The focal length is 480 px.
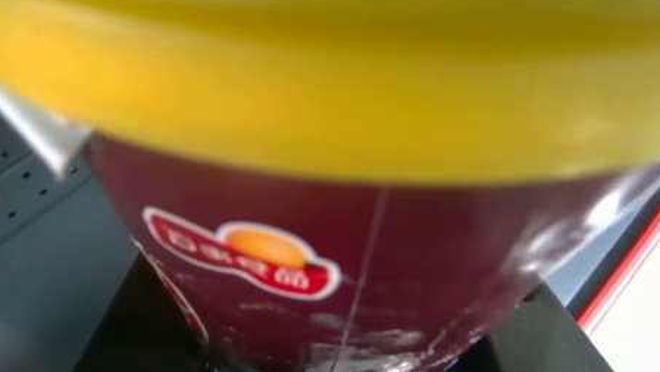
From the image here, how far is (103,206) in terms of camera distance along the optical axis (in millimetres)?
328

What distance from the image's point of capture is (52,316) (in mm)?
291

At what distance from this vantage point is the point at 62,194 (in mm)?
326

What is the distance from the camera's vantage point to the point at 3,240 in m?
0.309

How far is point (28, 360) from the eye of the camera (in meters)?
0.277

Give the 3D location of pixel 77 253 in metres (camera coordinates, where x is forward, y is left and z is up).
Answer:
(0.311, 0.168, -0.045)

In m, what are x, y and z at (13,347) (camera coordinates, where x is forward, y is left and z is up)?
(0.280, 0.192, -0.098)

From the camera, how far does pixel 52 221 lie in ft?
1.054

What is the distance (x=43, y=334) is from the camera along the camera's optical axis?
286 mm

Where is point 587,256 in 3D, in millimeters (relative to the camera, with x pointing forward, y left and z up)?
(328, -160, -44)

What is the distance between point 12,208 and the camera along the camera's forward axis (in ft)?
0.983

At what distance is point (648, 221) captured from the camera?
35.1 cm
